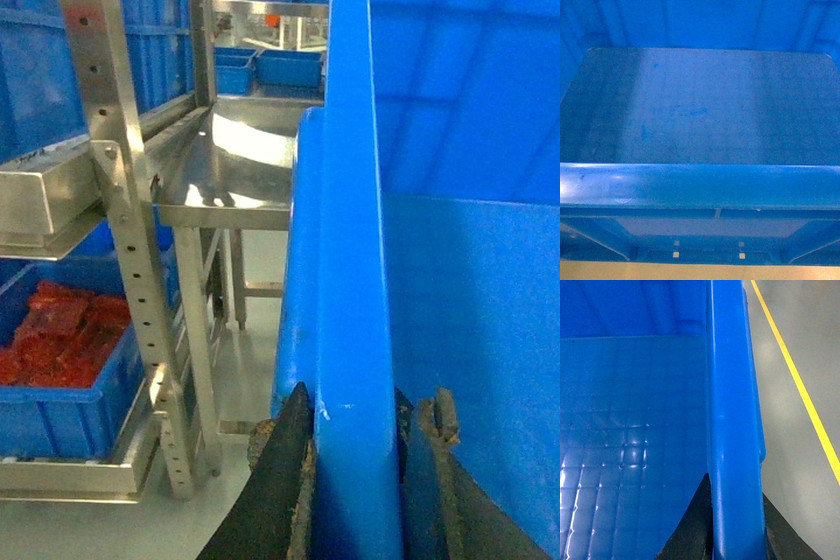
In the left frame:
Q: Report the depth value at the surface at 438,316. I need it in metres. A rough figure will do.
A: About 0.27m.
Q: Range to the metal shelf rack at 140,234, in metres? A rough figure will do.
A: About 0.70m.
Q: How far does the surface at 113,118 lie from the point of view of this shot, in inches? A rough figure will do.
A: About 24in.
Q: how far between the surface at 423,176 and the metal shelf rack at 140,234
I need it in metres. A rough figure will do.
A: About 0.50m.
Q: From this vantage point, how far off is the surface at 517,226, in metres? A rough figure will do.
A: About 0.30m.
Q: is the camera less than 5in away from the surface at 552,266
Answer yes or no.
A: No.
